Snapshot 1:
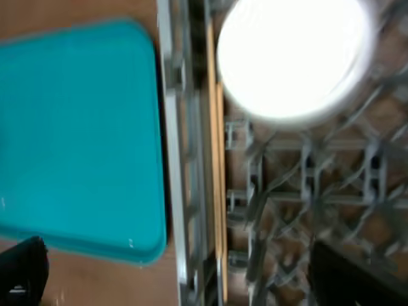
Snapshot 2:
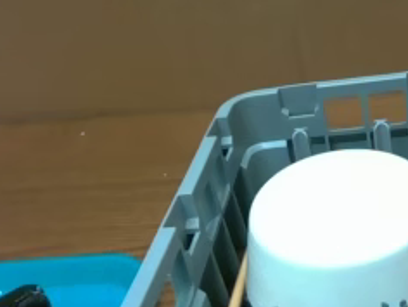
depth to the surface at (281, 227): 27.9 cm
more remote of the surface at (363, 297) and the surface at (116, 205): The surface at (116, 205)
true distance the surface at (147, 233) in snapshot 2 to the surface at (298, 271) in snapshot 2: 23.9 cm
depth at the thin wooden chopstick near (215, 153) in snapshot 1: 28.3 cm
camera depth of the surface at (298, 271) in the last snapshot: 26.0 cm
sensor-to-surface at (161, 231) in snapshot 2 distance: 29.2 cm
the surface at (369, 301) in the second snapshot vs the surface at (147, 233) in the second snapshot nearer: The surface at (369, 301) in the second snapshot
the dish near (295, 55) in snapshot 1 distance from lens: 18.7 cm
